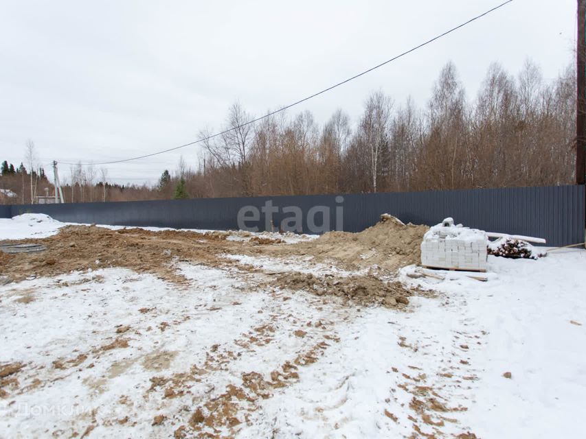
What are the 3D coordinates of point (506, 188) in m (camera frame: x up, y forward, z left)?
(0.99, 10.03, -6.93)

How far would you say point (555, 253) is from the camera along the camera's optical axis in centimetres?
877

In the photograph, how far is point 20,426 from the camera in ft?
7.58

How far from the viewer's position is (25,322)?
442cm

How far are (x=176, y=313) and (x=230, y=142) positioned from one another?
95.1 feet

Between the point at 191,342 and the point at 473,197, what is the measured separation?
10456 mm

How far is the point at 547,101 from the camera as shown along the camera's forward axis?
19441 mm

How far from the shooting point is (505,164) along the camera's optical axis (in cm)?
1618

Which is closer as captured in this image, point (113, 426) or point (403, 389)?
point (113, 426)

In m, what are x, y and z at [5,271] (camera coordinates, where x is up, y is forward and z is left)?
(-1.29, 7.64, 7.18)

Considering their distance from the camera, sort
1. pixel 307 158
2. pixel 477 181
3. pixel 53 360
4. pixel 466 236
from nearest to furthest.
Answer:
pixel 53 360 → pixel 466 236 → pixel 477 181 → pixel 307 158

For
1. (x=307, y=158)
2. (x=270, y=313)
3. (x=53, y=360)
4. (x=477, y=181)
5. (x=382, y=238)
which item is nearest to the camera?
(x=53, y=360)

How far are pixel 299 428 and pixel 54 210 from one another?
32.7 metres

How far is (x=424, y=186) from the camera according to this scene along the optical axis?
18.5 metres

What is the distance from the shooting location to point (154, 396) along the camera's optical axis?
2688mm

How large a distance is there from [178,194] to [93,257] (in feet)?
108

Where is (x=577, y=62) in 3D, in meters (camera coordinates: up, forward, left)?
(4.43, 8.68, -7.98)

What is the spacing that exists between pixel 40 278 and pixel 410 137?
24.8 m

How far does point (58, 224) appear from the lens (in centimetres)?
2543

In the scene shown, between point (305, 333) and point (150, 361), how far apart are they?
73.0 inches

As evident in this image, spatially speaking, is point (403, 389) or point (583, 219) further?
point (583, 219)

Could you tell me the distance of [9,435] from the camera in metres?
2.22

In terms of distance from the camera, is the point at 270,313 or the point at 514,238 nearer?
the point at 270,313
